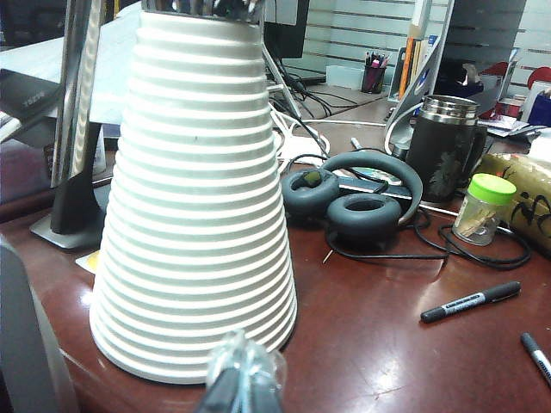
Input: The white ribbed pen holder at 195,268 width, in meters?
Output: around 0.118 meters
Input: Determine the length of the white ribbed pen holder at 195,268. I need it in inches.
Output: around 9.1 inches
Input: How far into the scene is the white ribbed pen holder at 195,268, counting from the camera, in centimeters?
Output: around 24.4 centimeters
